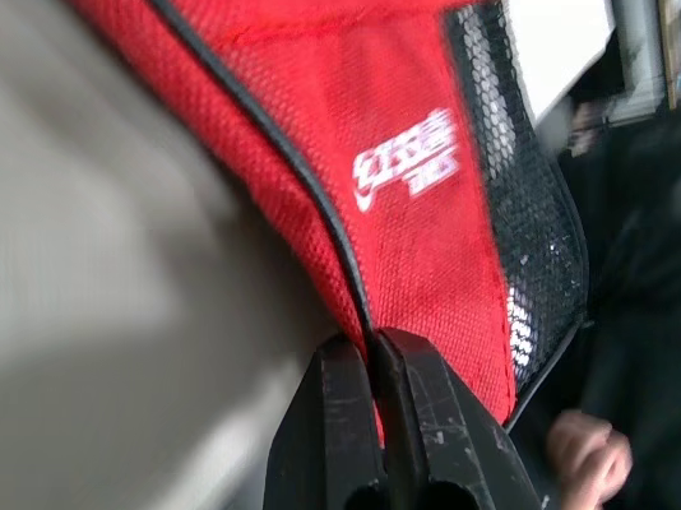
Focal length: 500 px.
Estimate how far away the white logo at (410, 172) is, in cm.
12.7
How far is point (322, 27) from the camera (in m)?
0.097
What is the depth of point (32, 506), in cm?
8.9
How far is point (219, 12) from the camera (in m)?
0.076
